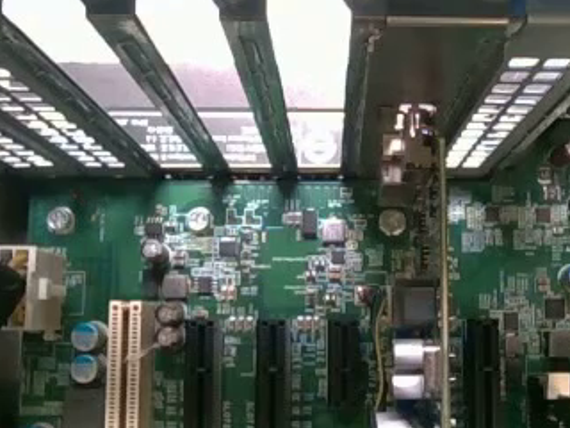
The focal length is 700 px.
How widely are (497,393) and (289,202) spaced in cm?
16.9

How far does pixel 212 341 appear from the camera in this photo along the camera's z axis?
1.375 feet

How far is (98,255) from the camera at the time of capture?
0.44 metres

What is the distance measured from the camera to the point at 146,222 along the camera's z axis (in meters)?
0.44

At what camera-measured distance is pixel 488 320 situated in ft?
1.34

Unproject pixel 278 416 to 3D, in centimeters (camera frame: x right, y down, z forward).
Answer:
(-0.3, 11.8, 40.7)

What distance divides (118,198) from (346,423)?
19.6 cm

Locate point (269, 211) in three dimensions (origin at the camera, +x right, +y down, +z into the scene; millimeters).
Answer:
(-8, -1, 432)

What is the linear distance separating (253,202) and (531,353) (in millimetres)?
192

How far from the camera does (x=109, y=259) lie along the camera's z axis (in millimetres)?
439

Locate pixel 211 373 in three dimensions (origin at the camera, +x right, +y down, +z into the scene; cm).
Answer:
(-4.3, 9.4, 41.5)

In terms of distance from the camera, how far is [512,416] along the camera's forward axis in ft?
1.31

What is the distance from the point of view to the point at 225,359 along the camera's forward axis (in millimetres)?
418

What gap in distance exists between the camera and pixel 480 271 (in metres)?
0.42

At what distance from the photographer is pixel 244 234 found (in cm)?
43.1
